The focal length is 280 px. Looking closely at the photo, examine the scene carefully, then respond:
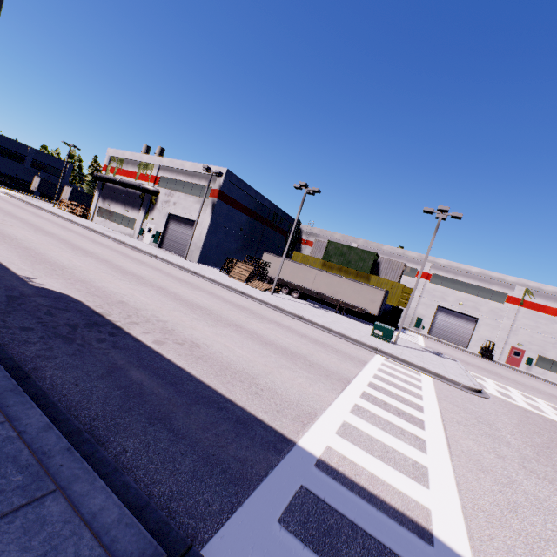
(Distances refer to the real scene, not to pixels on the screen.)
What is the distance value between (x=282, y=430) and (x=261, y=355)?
388 cm

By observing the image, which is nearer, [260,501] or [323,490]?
[260,501]

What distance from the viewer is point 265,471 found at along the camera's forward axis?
14.0ft

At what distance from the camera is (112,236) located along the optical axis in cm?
2917

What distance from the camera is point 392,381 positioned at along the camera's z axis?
1139 centimetres

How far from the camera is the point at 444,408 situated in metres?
10.1

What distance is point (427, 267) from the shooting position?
4053cm

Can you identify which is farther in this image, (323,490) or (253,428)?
(253,428)

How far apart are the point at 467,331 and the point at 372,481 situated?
41308 millimetres

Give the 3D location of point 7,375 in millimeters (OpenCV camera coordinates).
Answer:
(-3920, 1403, 4027)

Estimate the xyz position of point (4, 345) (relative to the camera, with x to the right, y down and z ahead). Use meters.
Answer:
(-5.09, 1.26, 5.18)

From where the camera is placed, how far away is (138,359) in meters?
6.31

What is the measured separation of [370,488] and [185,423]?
10.8 ft

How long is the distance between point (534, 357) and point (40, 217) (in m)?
57.6

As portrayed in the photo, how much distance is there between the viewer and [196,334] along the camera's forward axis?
9.17 meters

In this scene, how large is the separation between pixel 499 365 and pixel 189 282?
3709 cm

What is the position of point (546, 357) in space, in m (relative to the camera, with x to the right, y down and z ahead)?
(32.79, 9.65, 34.12)

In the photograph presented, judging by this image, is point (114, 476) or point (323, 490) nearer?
point (114, 476)

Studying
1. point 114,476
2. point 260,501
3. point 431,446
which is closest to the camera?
point 114,476

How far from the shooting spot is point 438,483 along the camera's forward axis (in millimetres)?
5445

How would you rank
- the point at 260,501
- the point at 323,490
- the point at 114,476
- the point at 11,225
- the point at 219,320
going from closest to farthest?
the point at 114,476 → the point at 260,501 → the point at 323,490 → the point at 219,320 → the point at 11,225

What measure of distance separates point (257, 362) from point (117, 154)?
43.3 metres

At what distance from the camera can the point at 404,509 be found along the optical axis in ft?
14.6
